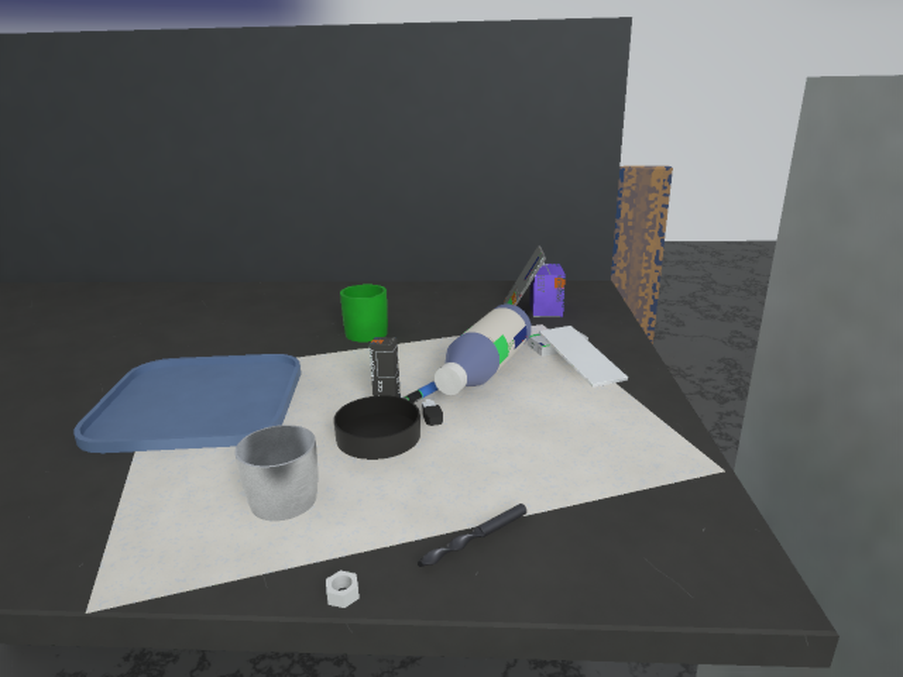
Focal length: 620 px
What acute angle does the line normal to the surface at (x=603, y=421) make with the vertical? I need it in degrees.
0°
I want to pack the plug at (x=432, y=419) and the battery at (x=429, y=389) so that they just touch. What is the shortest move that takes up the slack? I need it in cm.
1.3 centimeters
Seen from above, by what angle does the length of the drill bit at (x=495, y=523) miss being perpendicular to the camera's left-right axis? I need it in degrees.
53°
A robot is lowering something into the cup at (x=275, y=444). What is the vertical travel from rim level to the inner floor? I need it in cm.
4.4 centimeters
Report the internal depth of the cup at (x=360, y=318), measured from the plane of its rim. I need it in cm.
5.4 centimeters
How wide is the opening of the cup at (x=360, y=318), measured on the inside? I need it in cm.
5.1 centimeters
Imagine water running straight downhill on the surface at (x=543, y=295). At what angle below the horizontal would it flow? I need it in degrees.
90°
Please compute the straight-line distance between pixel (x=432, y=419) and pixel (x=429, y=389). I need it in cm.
6.3 centimeters
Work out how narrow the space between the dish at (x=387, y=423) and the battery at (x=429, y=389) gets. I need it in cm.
1.9 centimeters
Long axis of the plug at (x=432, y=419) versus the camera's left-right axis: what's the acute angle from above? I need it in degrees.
75°
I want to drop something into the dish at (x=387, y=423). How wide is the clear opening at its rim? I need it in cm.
7.4 centimeters
